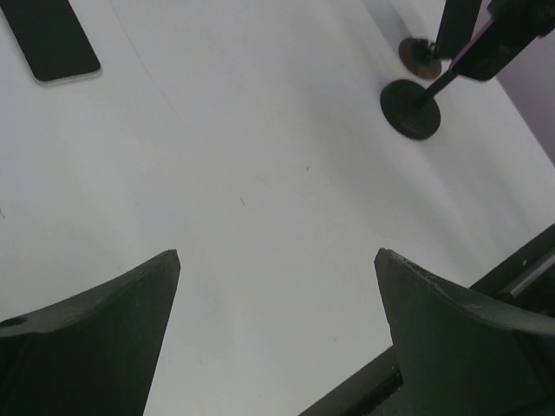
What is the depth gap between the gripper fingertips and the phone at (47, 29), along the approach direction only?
326 mm more.
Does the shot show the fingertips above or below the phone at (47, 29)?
The fingertips appear below the phone at (47, 29) in the shot.
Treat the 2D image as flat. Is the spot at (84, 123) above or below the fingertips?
The spot at (84, 123) appears above the fingertips in the 2D image.
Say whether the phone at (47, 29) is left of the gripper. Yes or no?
yes
